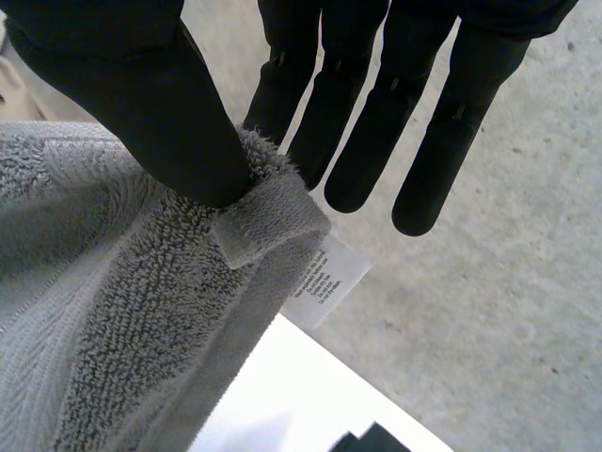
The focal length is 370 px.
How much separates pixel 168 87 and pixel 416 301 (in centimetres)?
60.4

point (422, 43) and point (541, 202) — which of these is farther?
point (541, 202)

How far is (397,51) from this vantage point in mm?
125

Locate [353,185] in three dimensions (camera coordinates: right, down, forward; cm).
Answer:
(2.1, -1.4, 14.2)

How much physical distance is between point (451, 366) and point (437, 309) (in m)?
0.099

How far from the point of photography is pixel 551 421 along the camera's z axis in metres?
0.570

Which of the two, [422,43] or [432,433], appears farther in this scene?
[432,433]

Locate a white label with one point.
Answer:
(324, 279)

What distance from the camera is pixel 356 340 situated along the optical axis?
644 mm

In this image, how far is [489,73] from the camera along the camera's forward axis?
11.2 cm

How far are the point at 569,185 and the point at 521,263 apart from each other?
0.127 metres

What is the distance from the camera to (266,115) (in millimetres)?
139

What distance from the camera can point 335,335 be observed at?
25.72 inches

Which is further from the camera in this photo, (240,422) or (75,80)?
(240,422)

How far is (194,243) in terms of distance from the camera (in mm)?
116

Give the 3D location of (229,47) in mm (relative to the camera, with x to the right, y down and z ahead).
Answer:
(-122, -315, 664)

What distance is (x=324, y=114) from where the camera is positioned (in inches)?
5.63

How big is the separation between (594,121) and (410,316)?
0.381 metres
